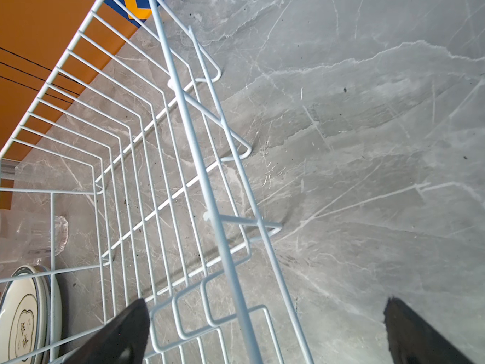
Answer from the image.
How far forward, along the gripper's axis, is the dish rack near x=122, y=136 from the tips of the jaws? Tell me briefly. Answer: The approach-axis offset between the TCP and the dish rack near x=122, y=136 is 318 millimetres.
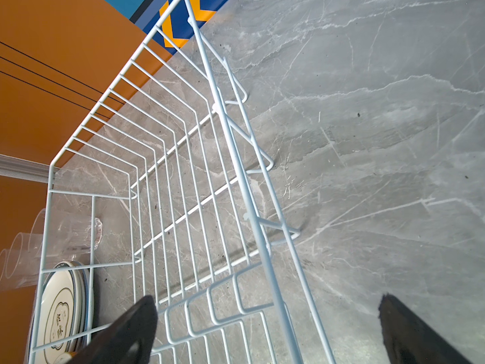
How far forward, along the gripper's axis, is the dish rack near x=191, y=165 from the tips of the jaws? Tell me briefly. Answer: The approach-axis offset between the TCP and the dish rack near x=191, y=165 is 257 millimetres.
